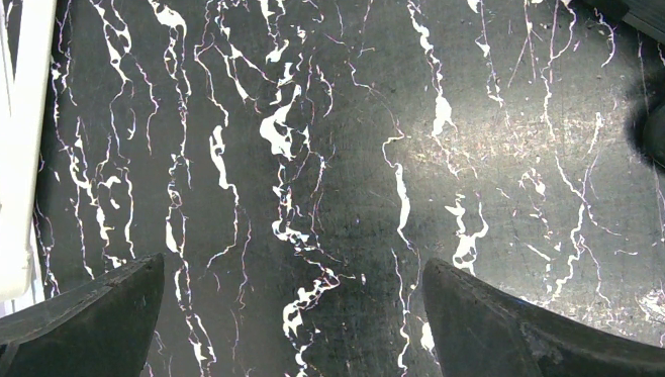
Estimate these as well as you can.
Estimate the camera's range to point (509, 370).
90 millimetres
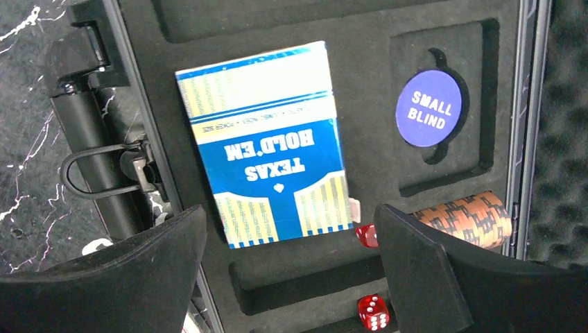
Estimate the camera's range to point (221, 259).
166 millimetres
